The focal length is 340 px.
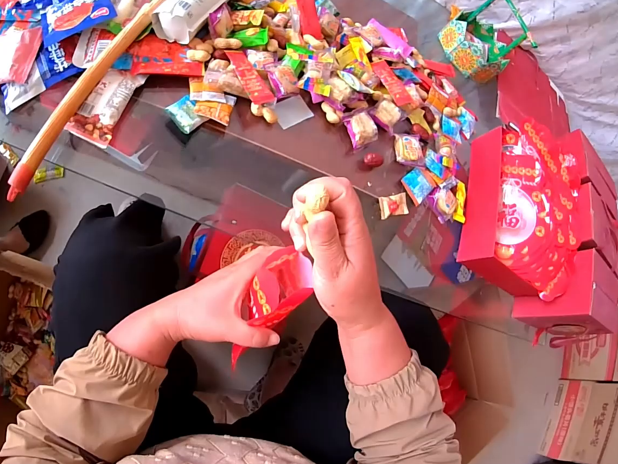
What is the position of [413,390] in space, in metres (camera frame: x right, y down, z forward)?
(0.110, 0.159, 0.302)

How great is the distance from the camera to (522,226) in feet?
1.732

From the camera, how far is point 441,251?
117.8 cm

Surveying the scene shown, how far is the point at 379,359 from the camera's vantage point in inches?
11.73

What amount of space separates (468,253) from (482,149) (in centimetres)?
21.4

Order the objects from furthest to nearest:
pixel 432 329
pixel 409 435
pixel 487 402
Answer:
pixel 487 402, pixel 432 329, pixel 409 435

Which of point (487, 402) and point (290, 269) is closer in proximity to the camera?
point (290, 269)

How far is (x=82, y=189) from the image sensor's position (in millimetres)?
765

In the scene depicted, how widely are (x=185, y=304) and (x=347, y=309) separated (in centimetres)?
15.4

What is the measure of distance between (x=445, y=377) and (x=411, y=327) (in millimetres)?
559

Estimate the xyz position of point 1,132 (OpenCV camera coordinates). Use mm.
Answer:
(-910, -300, 653)

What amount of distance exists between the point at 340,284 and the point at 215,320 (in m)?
0.125

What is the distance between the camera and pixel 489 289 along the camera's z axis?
73.2 cm

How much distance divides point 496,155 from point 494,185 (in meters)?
0.064

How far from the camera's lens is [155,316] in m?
0.299

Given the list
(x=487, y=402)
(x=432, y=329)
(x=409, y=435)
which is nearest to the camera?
(x=409, y=435)

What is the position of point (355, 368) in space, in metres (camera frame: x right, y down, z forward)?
(0.049, 0.136, 0.316)

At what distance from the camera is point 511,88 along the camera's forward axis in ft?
2.378

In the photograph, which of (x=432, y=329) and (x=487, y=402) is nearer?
(x=432, y=329)

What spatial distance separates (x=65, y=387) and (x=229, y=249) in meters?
0.397

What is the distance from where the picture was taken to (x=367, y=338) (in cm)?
29.0

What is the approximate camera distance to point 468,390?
2.849 feet
